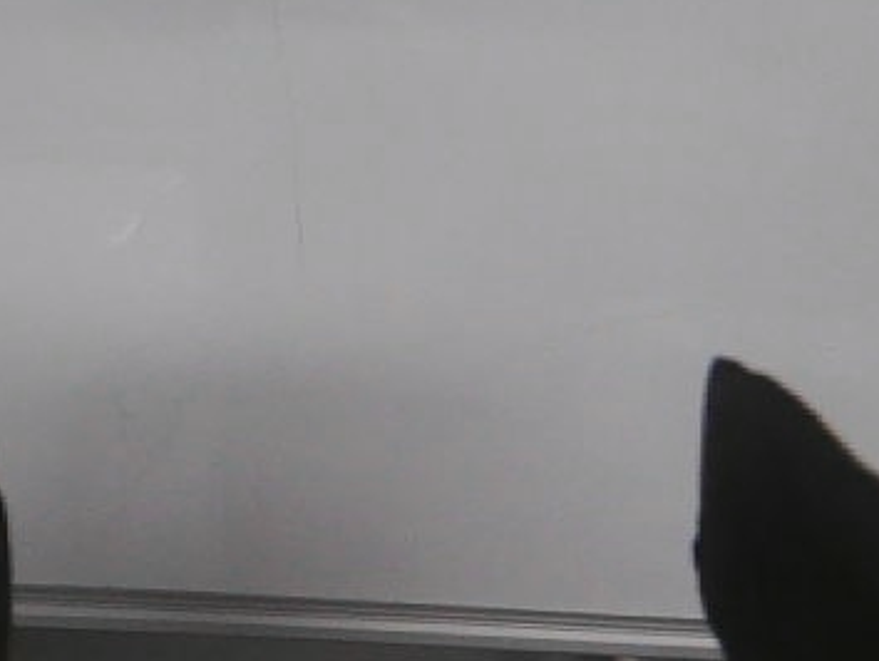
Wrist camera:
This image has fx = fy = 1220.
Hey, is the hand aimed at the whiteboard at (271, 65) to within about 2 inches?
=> Yes.
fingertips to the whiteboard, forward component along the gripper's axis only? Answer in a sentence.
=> For the fingertips to be even with the whiteboard, the arm must advance 7.7 inches.
